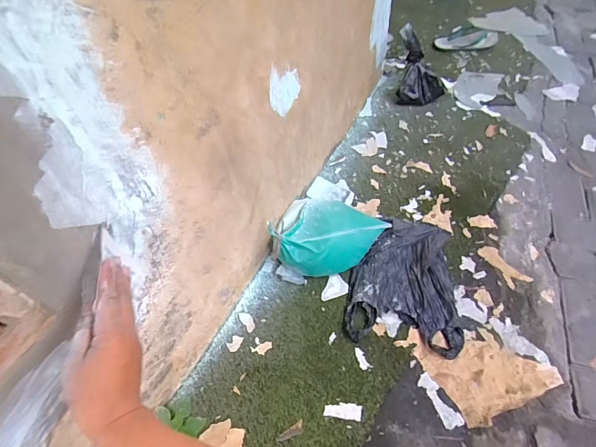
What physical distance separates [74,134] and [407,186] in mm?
907

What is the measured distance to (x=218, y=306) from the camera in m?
0.78

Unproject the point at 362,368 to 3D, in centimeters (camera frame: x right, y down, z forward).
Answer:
(13.6, 30.8, 77.0)

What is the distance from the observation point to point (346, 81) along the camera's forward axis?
105.3 centimetres

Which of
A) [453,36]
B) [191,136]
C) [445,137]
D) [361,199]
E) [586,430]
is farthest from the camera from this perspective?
[453,36]

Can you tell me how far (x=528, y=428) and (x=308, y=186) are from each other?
0.73 m

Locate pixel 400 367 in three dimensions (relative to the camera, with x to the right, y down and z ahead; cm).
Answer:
(21.7, 30.6, 77.3)

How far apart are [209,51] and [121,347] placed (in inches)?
15.18

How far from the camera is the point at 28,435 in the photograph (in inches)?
17.20

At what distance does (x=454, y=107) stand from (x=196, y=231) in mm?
1115

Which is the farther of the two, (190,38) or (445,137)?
(445,137)

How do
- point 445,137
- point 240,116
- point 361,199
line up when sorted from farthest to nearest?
point 445,137 → point 361,199 → point 240,116

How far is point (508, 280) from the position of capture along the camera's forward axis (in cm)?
89.1

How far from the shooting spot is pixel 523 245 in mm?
961

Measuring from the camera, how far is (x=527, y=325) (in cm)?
81.9

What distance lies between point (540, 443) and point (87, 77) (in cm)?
92.4

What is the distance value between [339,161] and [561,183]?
0.69 meters

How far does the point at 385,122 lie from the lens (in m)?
1.25

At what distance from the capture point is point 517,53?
1.62 meters

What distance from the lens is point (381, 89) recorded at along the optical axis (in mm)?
1356

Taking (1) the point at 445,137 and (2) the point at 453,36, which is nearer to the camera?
(1) the point at 445,137

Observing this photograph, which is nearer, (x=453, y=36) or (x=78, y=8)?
(x=78, y=8)

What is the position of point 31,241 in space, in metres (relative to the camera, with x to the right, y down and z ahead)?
(-0.259, 0.017, 0.354)
